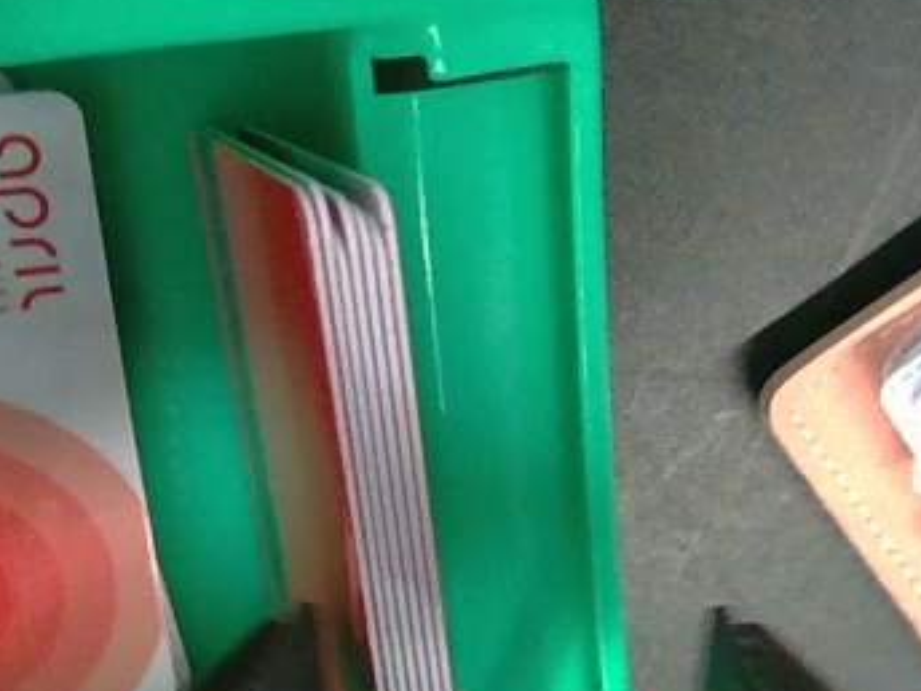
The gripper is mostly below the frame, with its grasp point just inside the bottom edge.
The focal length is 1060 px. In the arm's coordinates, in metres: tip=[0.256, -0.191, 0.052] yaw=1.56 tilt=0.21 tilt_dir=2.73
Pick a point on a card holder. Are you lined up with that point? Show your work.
Card holder: pixel (831, 421)
Going straight down, the gripper lands at: (513, 664)
Offset right in the image ≈ 0.043 m
Offset up in the image ≈ 0.009 m
Image right, in the arm's axes = (cos(yaw), sin(yaw)) = (cos(1.56), sin(1.56)) = (0.011, 1.000)
Image up, in the arm's axes = (-sin(yaw), cos(yaw)) = (-1.000, 0.011)
Move = offset right × image right + offset up × image up = 0.043 × (0.011, 1.000) + 0.009 × (-1.000, 0.011) = (-0.009, 0.043) m
New position = tip + move = (0.256, -0.191) + (-0.009, 0.043) = (0.247, -0.148) m
Distance to move = √((-0.009)² + 0.043²) = 0.044 m
Lined up (within 0.02 m)? 0.044 ≥ 0.02, so no
